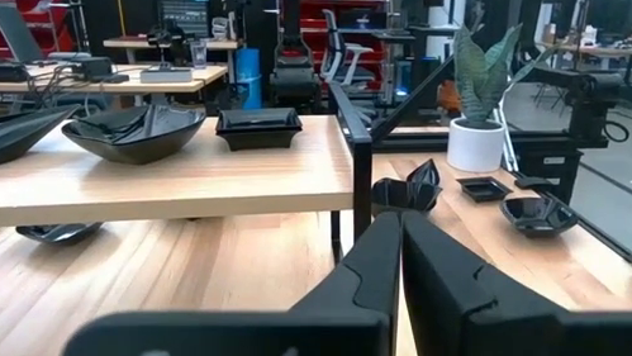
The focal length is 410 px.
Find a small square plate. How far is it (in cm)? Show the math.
Pixel: (485, 190)
Endpoints: (462, 191), (506, 187)
Size in pixels = sqrt((506 - 462)^2 + (191 - 187)^2) = 44 px
Physical size: about 6.9 cm
Depth = focal length * physical size / size in pixels = 410 * 6.9 / 44 = 64.3 cm
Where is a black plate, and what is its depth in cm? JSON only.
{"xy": [137, 134], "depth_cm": 27.0}
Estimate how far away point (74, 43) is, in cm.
384.8
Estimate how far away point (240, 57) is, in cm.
417.3
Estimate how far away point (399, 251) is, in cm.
8.4
